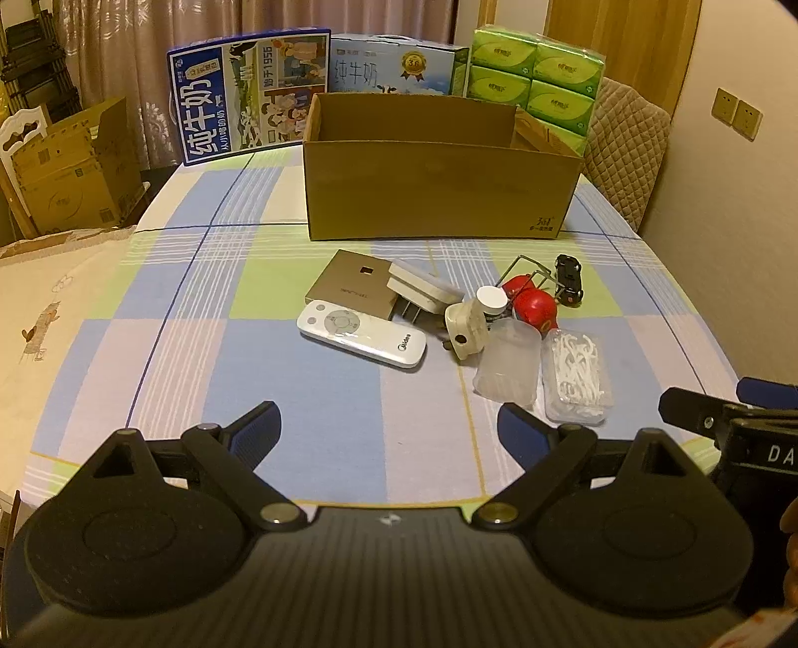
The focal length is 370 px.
(1) Which is the shorter object by length in real life, the white remote or the cardboard box at pixel <392, 165>?
Solution: The white remote.
(2) With the cardboard box at pixel <392, 165> as the fixed target, is the white remote moved down or up in the image?
Solution: Up.
